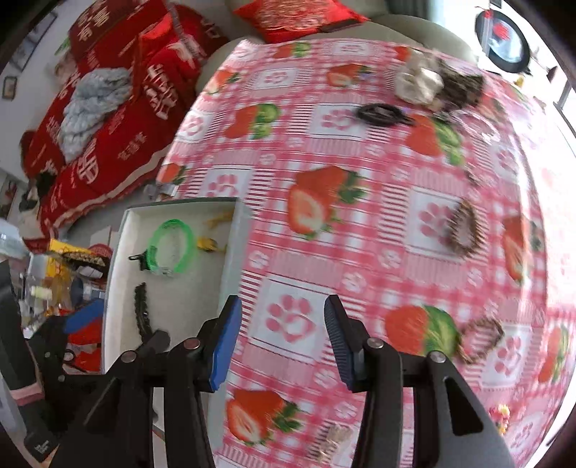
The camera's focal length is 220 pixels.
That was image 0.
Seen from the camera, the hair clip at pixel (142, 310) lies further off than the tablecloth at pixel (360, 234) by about 0.04 m.
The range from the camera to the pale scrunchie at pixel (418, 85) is 0.20 m.
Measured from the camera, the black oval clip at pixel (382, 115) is 0.22 m away.
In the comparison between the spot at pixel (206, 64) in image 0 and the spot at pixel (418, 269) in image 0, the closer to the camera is the spot at pixel (418, 269) in image 0.
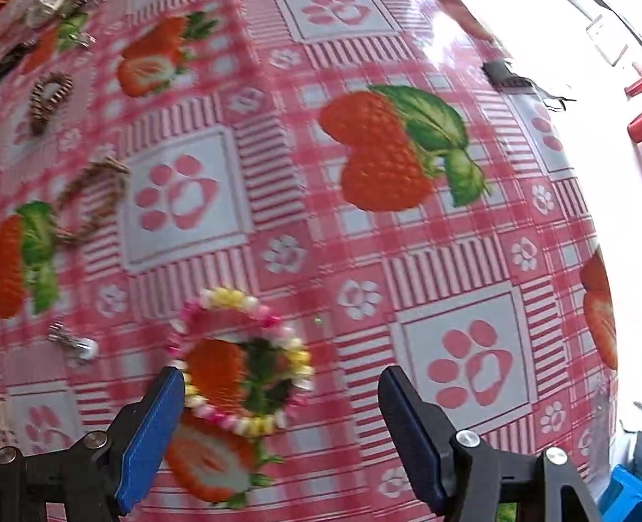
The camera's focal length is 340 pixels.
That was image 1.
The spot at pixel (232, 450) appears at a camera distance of 0.14 m.
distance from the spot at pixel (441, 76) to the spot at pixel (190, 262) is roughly 0.19 m
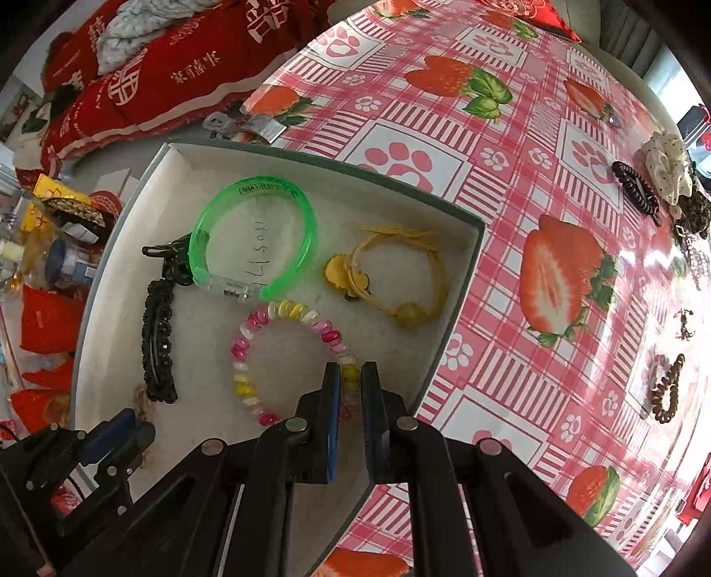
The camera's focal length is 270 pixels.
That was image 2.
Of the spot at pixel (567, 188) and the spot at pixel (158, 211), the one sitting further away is the spot at pixel (158, 211).
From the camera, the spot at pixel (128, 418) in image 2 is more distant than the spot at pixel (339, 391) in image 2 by 0.03 m.
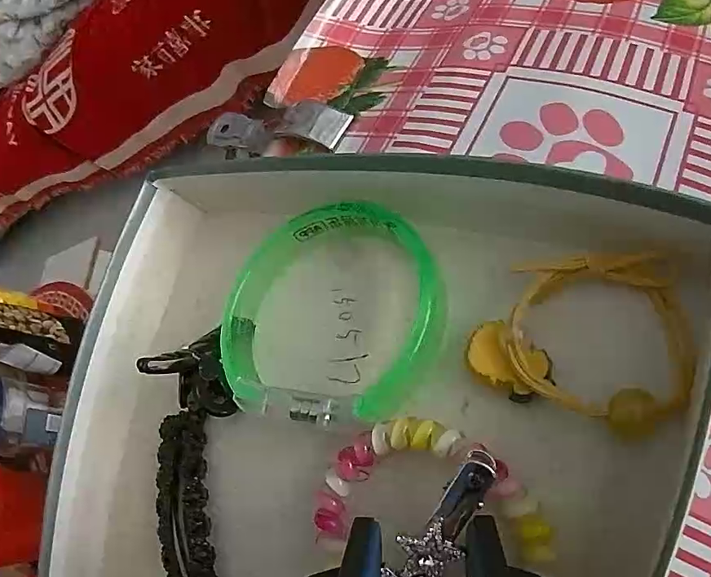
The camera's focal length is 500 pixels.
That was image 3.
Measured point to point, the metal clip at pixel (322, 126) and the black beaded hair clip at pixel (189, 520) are 0.16 m apart.
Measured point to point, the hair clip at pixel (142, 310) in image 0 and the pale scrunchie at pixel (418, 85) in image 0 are 0.48 m apart.
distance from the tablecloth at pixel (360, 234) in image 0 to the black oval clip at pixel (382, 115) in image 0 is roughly 0.16 m
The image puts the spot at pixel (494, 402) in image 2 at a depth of 0.12 m.
